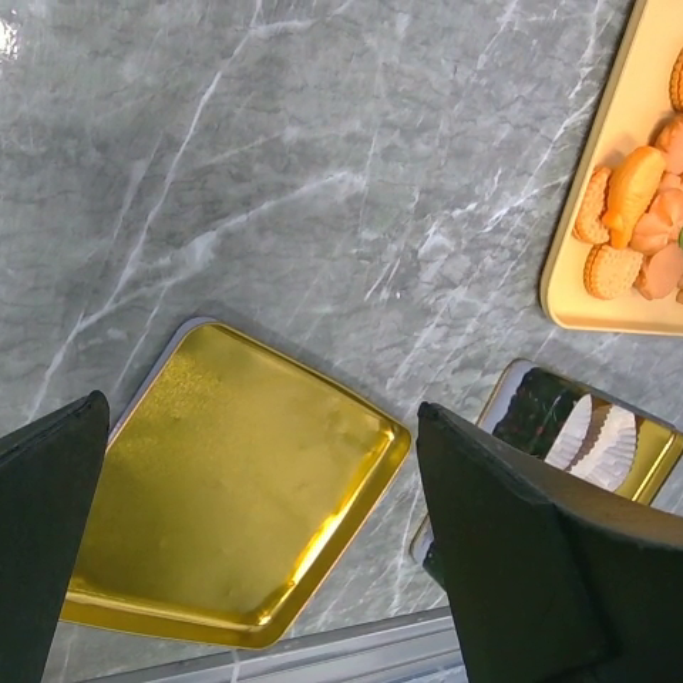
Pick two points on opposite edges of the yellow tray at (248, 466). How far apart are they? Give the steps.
Real span ≈ 17.8 cm
Edge pixels: (144, 633), (306, 367)
Apparent span = √((306 - 144)² + (633 - 367)²) = 311 px
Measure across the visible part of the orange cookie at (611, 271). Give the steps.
Real span ≈ 3.5 cm
Edge pixels: (606, 299), (616, 249)
Apparent span = √((616 - 606)² + (299 - 249)²) = 51 px
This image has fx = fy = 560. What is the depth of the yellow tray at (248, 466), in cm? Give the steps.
Distance = focal length · real span / apparent span = 560 · 17.8 / 311 = 32.1 cm
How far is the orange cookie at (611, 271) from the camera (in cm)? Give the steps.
Distance = focal length · real span / apparent span = 560 · 3.5 / 51 = 38.4 cm
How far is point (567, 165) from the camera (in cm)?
34.0
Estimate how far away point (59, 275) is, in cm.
23.5
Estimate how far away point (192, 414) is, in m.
0.287
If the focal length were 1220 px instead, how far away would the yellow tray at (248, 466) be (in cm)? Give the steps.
Distance = focal length · real span / apparent span = 1220 · 17.8 / 311 = 69.8 cm
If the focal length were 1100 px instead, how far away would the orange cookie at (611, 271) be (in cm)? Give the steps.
Distance = focal length · real span / apparent span = 1100 · 3.5 / 51 = 75.5 cm
